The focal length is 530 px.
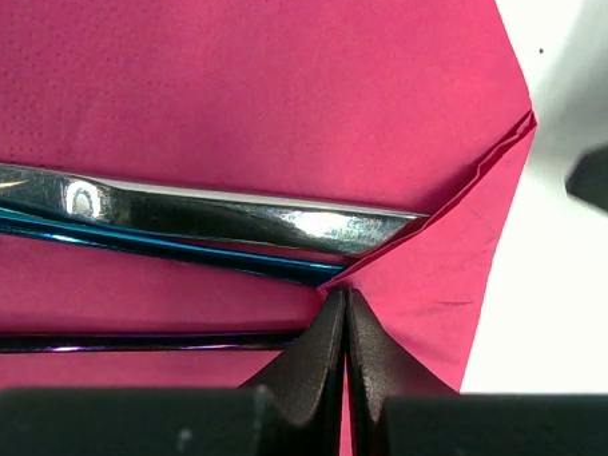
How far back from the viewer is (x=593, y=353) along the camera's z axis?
8.18 inches

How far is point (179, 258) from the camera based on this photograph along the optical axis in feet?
0.43

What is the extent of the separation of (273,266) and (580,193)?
9.3 cm

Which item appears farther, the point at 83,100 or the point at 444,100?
the point at 444,100

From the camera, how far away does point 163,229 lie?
0.13 meters

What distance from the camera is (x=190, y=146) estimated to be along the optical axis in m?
0.13

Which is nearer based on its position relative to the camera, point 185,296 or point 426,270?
point 185,296

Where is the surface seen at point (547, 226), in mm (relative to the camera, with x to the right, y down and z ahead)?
(85, -1, 176)

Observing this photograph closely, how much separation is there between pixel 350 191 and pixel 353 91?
2.7 centimetres

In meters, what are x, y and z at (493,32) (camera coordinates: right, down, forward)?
(0.053, -0.055, 0.144)

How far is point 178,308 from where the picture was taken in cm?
13.7

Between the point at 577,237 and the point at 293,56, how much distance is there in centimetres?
12.5

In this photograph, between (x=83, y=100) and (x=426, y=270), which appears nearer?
(x=83, y=100)

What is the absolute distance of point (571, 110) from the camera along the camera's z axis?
164 mm

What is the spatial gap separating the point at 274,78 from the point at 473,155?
0.216 ft

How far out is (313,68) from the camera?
13.0 centimetres

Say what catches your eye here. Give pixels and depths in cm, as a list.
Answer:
- utensils (166, 218): 12.7 cm
- pink paper napkin (234, 38): 12.2 cm

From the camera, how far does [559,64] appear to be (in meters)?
0.16
